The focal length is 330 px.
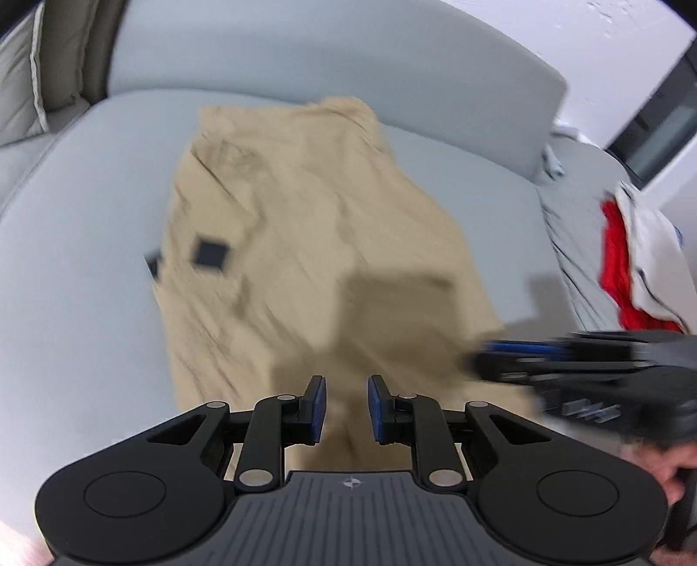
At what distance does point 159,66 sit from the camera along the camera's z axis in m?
0.357

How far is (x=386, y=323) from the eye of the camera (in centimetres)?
25.9

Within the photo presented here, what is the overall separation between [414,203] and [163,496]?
0.360 metres

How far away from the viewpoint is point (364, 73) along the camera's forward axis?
42.8 centimetres

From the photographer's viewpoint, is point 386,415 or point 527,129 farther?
point 527,129

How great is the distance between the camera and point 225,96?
38.9 centimetres

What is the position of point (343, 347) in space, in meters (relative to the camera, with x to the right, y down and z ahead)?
(-0.009, 0.034, 0.236)

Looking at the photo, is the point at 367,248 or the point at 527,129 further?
the point at 527,129

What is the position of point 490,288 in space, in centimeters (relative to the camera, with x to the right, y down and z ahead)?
(15.2, -1.4, 34.0)

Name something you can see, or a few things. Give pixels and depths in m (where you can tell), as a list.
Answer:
- grey sofa seat (79,270)
- black tag (211,253): 0.244 m
- tan garment (314,244): 0.287 m
- sofa backrest (331,57): 0.404 m

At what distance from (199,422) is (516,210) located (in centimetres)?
52.5

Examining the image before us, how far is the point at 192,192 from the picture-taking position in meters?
0.274

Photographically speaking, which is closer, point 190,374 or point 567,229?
point 190,374

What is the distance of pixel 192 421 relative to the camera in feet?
0.276

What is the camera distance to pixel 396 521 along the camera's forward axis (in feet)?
0.154

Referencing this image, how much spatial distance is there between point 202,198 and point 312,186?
117 millimetres

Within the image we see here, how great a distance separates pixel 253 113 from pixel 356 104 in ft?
0.509

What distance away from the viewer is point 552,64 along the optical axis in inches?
19.08
